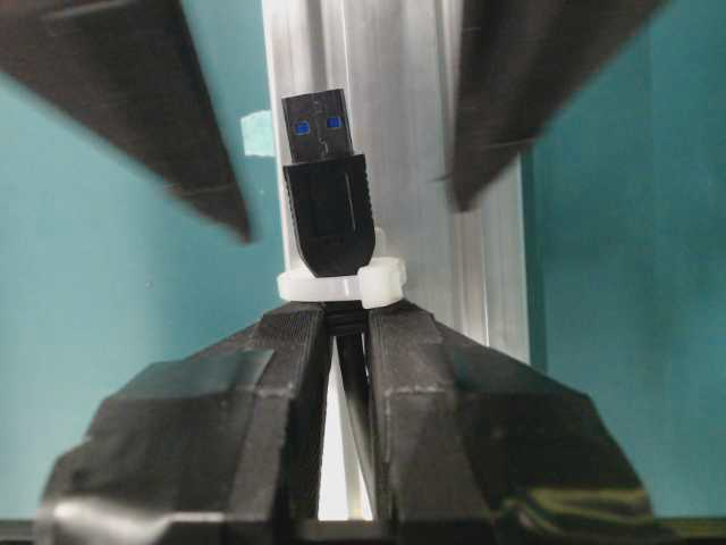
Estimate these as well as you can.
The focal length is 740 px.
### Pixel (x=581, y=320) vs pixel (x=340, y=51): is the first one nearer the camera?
no

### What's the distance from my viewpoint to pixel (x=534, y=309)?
about 0.211 metres

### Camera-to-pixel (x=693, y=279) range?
about 0.211 metres

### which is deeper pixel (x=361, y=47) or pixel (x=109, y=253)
pixel (x=109, y=253)

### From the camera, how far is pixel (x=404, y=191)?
about 0.184 metres

